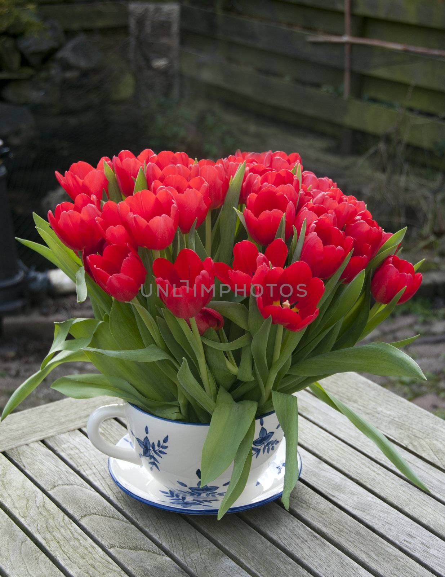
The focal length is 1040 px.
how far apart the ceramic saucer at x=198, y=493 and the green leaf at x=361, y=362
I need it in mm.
That's roughly 283 mm.

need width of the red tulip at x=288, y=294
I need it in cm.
Approximately 7.9 cm.

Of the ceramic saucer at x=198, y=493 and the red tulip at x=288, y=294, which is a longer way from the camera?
The ceramic saucer is more distant.

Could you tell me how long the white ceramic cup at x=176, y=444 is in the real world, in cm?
around 23.1 cm

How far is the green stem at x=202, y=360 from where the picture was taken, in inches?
The depth is 47.1 in.

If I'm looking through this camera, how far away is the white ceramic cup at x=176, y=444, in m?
Looks like 1.266 m.

